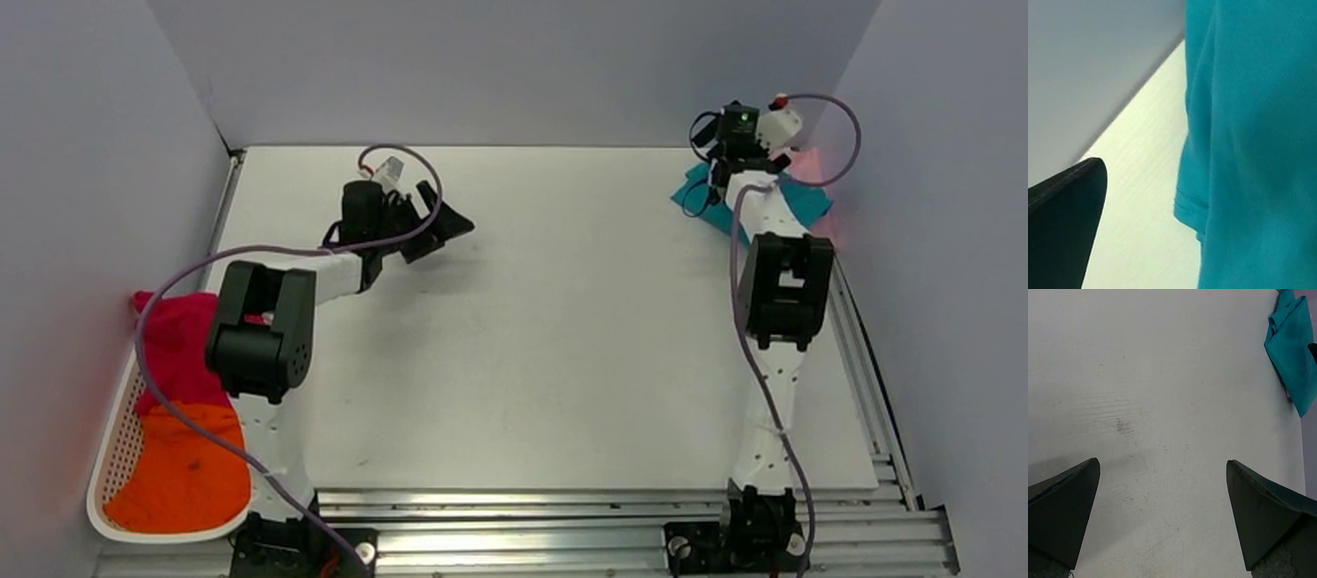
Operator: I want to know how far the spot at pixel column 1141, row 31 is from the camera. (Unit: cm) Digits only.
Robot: 23.2
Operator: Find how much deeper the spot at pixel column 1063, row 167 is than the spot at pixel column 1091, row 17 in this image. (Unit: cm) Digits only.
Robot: 9.0
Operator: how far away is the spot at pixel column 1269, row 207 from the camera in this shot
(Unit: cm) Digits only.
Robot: 18.3
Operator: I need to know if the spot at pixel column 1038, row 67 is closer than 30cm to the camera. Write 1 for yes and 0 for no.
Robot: 1
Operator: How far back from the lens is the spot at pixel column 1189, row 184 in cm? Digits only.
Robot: 22.4
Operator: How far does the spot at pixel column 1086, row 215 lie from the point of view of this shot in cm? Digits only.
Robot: 13.7
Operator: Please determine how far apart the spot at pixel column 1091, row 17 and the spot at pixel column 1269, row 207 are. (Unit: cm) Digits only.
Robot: 12.6
